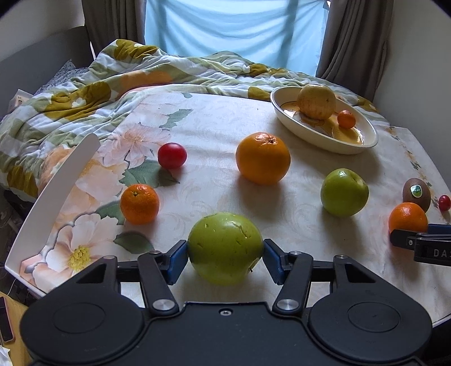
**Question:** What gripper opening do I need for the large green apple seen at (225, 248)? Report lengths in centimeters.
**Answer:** About 4.5 cm, judging by the image.

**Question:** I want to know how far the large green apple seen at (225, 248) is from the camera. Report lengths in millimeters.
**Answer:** Estimated at 118 mm.

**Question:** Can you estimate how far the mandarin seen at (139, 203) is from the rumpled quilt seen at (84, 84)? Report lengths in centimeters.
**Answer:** About 93.9 cm, straight-line.

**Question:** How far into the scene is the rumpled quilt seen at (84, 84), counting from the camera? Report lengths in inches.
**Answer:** I'd say 27.4 in.

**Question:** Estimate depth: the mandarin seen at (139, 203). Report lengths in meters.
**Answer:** Around 0.162 m.

